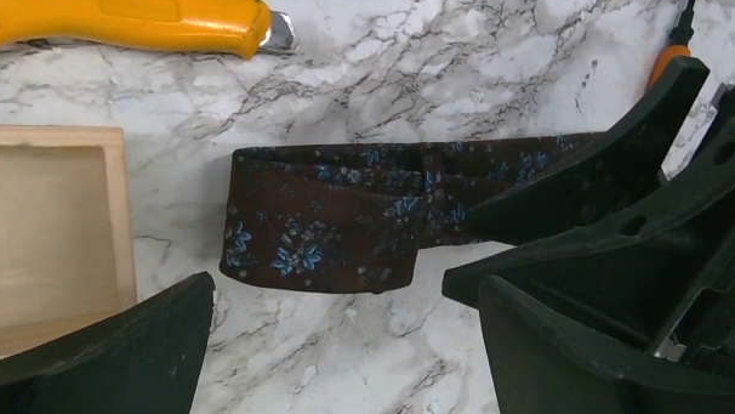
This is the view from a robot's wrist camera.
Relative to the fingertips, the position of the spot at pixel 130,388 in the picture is lower.
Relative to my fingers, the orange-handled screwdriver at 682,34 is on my right.
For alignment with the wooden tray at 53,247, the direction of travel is left.
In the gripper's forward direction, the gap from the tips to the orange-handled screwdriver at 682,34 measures 29.4 centimeters.
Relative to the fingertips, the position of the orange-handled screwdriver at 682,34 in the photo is higher.
